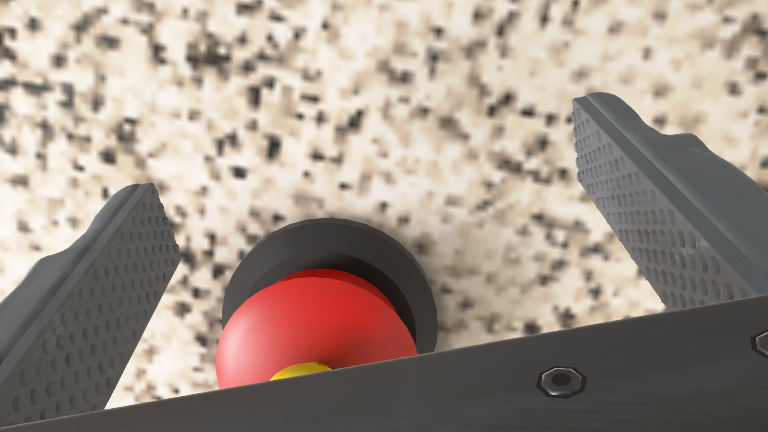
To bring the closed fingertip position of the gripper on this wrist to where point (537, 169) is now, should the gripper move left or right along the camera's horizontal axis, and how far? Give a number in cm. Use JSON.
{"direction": "right", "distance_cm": 5.8}

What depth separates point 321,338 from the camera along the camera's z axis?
216 millimetres

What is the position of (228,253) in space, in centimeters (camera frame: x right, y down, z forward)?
(-5.7, 1.4, 25.6)

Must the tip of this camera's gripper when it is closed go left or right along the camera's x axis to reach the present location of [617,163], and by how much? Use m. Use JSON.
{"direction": "right", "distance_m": 0.053}

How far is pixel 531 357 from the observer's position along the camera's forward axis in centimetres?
7.2

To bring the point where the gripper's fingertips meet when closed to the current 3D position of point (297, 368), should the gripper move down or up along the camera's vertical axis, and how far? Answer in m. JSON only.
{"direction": "down", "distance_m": 0.053}

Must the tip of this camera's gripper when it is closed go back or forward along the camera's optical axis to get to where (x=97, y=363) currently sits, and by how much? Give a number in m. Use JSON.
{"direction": "back", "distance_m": 0.047}

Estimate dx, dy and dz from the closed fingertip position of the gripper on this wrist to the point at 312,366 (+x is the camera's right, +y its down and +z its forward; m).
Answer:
(-0.016, 0.052, 0.014)

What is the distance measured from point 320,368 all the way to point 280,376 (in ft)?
0.038

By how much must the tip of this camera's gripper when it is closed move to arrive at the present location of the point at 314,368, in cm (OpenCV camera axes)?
(-1.5, 5.3, 1.3)

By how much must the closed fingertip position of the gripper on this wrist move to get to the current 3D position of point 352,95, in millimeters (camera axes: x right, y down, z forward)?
(-6, -32, 52)

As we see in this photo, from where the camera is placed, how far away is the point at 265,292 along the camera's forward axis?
0.215 meters

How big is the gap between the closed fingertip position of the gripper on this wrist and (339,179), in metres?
0.062

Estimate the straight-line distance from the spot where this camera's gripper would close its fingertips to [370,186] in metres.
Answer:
0.061

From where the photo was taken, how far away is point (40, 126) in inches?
9.62

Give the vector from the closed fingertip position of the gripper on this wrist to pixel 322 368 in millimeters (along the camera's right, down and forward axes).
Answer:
(-13, 53, 14)

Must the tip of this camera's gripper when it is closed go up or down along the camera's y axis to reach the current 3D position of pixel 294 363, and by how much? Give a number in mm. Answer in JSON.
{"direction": "down", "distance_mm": 56}

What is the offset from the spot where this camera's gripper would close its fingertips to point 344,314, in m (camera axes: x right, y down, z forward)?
(-0.008, 0.039, 0.027)
